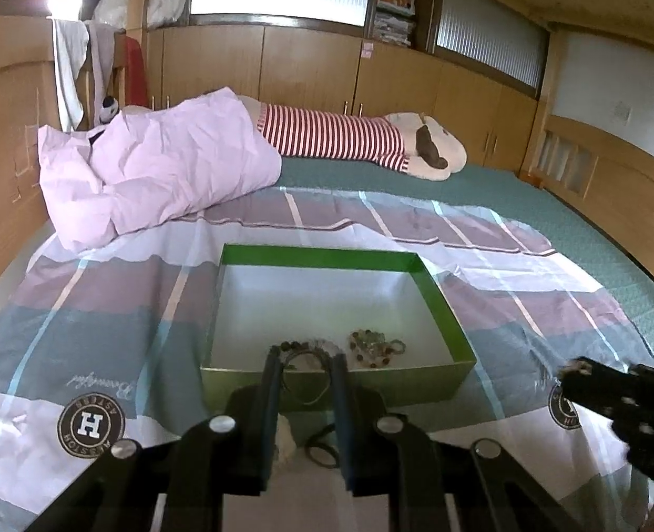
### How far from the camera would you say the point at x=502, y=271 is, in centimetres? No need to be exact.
roughly 61 cm

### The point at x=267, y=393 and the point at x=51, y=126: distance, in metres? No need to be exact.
roughly 0.68 m

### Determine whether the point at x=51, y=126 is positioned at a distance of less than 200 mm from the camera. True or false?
false

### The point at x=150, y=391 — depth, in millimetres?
roughly 270 mm

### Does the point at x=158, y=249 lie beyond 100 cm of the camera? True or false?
false

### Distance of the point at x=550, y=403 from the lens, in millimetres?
roughly 337 mm

